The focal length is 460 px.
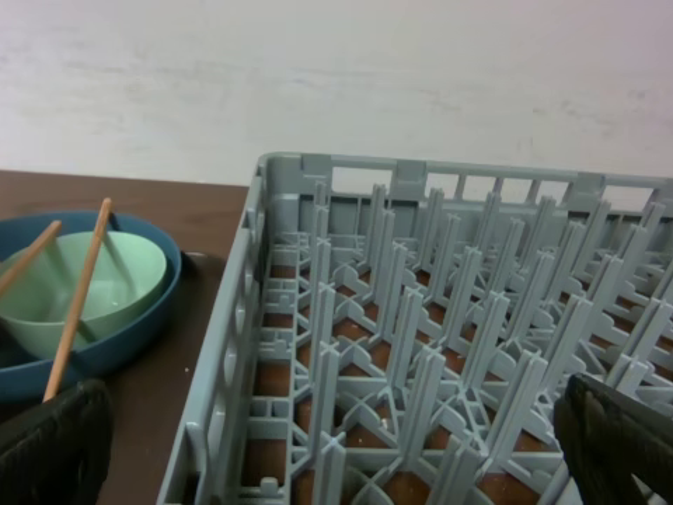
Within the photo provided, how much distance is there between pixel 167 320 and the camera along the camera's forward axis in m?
0.36

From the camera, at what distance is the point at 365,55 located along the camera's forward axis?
537mm

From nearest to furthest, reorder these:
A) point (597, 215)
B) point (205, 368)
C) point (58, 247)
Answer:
point (205, 368) < point (58, 247) < point (597, 215)

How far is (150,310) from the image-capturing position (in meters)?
0.30

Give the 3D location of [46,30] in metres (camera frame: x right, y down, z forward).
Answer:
(-0.333, -0.255, 0.509)

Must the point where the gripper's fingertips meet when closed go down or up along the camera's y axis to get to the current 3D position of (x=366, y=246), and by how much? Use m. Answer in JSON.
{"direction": "up", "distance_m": 0.041}

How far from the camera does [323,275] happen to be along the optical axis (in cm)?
38.5

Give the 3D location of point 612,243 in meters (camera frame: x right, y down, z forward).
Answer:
(0.285, -0.010, 0.474)

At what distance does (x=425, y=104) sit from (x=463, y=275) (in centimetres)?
30.4

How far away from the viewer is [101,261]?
37.1 cm

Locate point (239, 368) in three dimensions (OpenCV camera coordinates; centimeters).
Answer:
(-5.4, 6.4, 25.1)

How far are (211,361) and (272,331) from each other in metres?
0.15

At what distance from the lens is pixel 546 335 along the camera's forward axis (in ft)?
1.21

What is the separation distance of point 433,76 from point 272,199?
0.27 m

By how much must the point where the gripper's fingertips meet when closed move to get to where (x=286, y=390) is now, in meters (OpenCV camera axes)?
(-0.032, 0.060, 0.215)

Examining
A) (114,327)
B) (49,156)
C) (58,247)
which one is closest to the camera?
(114,327)

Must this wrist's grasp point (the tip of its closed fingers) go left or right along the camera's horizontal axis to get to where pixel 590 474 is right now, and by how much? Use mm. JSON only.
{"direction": "right", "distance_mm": 50}

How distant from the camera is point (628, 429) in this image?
0.07 m

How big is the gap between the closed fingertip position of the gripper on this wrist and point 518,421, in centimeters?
20.6

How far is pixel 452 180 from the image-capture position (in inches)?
22.22

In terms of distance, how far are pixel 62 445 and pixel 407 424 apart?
21.2cm

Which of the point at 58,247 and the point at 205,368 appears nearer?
the point at 205,368

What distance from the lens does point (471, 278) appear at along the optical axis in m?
0.34

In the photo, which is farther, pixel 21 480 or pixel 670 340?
pixel 670 340

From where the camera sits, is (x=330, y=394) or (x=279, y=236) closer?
(x=330, y=394)

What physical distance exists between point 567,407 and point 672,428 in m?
0.03

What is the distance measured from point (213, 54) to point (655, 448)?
1.849ft
